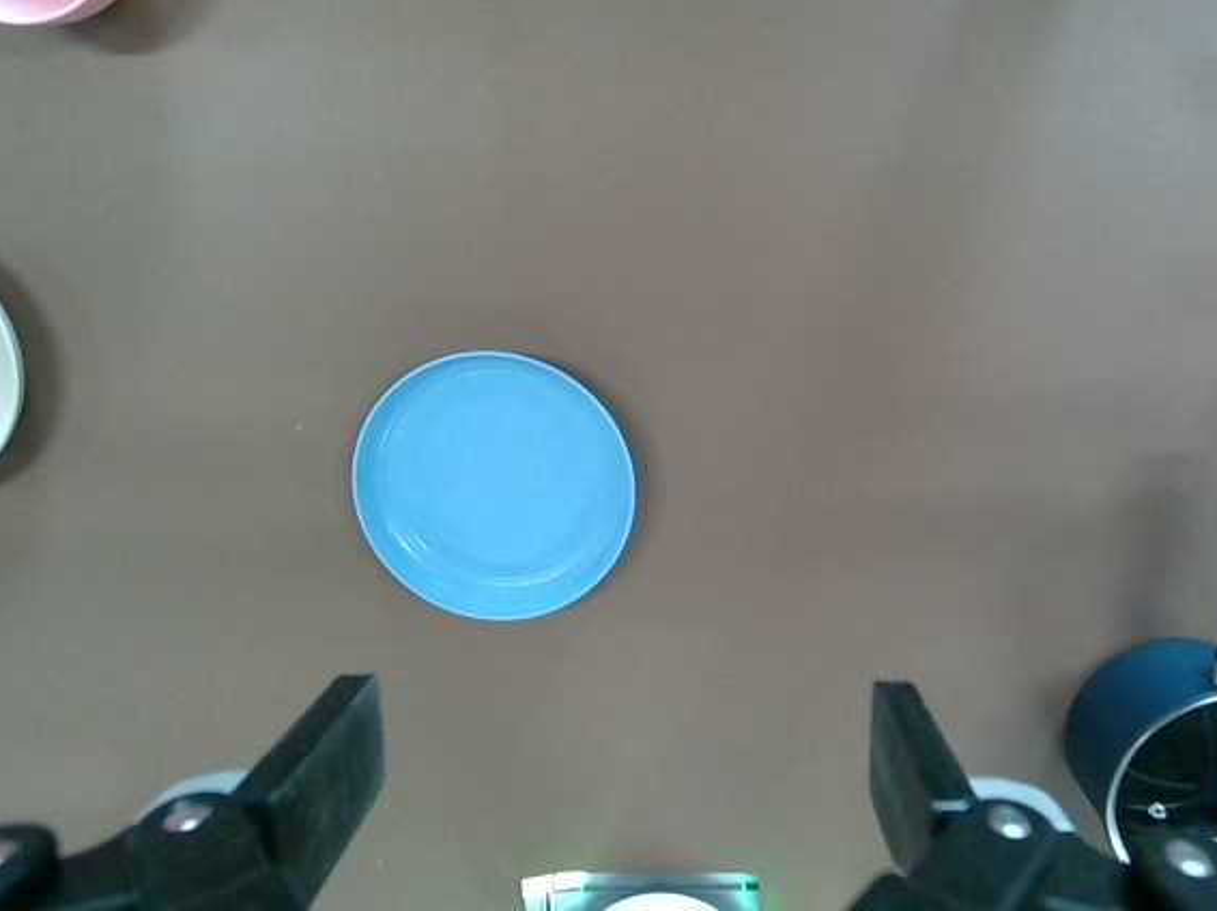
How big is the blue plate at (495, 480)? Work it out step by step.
True size ≈ 19.8 cm
Edge pixels: (353, 486), (633, 486)
Size in pixels = 633 − 353 = 280 px
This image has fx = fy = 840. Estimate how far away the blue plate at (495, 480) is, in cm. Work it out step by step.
Distance from the camera = focal length × true size / size in pixels = 840 × 19.8 / 280 = 59.4 cm
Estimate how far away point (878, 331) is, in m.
0.583
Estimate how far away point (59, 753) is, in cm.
65.7
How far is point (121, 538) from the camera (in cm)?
61.7
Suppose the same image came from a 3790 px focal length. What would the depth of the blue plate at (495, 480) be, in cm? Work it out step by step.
Distance from the camera = focal length × true size / size in pixels = 3790 × 19.8 / 280 = 268.0 cm
